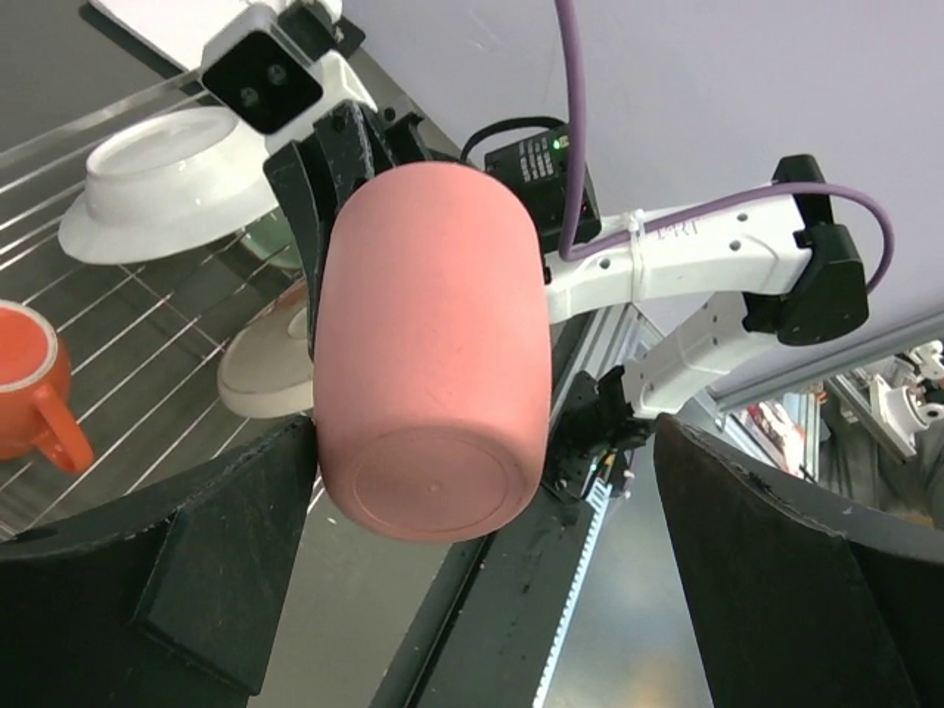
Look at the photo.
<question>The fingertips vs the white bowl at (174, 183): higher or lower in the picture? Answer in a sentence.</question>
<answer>In the picture, the fingertips appear lower than the white bowl at (174, 183).</answer>
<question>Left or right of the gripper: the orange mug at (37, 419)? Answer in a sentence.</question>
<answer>In this image, the orange mug at (37, 419) sits on the gripper's left.</answer>
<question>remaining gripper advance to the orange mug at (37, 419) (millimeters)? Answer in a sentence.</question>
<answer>To be level with the orange mug at (37, 419), the gripper must still advance 109 mm.</answer>
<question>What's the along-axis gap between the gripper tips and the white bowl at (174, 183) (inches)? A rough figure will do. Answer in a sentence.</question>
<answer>In the pointing direction, the distance still to close between the jaws and the white bowl at (174, 183) is 10 in.</answer>
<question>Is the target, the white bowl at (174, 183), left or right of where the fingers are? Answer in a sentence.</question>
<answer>Compared with the jaws, the white bowl at (174, 183) is off to the left.</answer>
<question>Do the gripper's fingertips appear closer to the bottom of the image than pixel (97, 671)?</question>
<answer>No.</answer>
